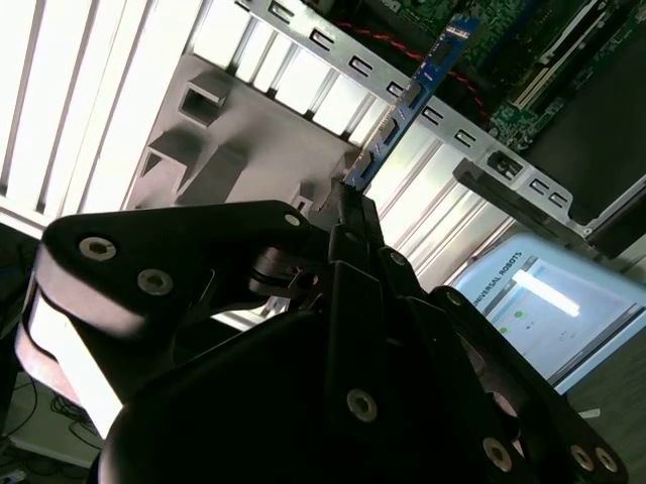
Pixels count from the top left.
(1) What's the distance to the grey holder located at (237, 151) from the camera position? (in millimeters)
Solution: 387 millimeters, roughly.
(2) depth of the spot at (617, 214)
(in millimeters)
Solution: 231 millimeters.
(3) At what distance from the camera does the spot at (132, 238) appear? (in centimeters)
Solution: Maybe 7.9 centimeters.
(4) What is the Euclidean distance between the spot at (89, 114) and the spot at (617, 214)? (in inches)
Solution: Around 17.0 inches, point to point.
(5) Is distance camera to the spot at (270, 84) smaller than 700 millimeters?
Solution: Yes.
